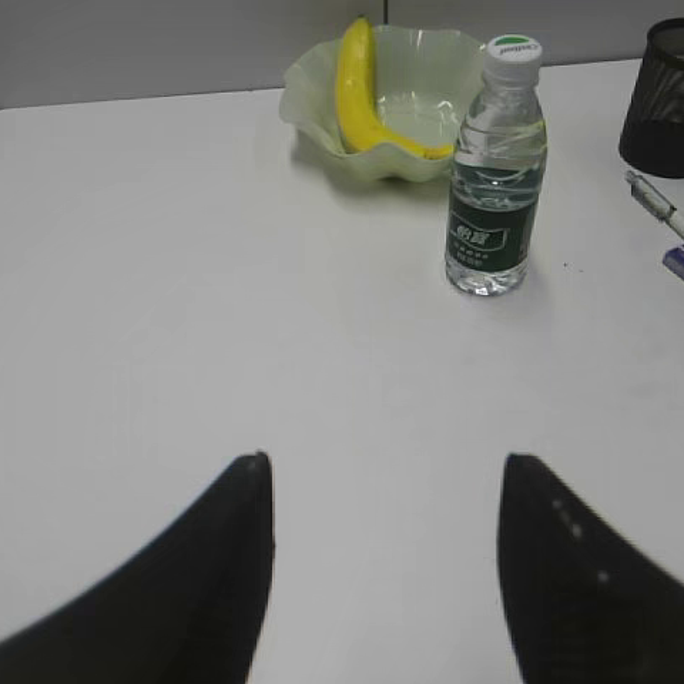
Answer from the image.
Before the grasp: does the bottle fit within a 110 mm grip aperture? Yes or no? Yes.
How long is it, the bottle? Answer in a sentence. The longest measurement of the bottle is around 170 mm.
